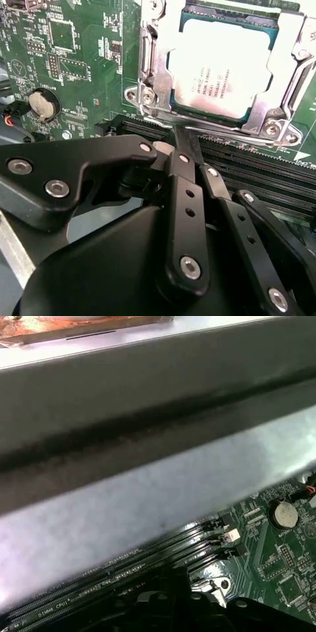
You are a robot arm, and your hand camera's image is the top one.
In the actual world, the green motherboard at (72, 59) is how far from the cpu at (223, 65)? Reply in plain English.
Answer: A straight line from the green motherboard at (72, 59) to the cpu at (223, 65) would be 9.3 cm long.
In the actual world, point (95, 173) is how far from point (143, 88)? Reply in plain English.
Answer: A straight line from point (95, 173) to point (143, 88) would be 7.1 cm long.
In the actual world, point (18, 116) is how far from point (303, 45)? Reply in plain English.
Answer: A straight line from point (18, 116) to point (303, 45) would be 18.4 cm long.
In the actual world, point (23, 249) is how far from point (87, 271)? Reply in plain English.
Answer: A straight line from point (23, 249) to point (87, 271) would be 1.8 cm long.
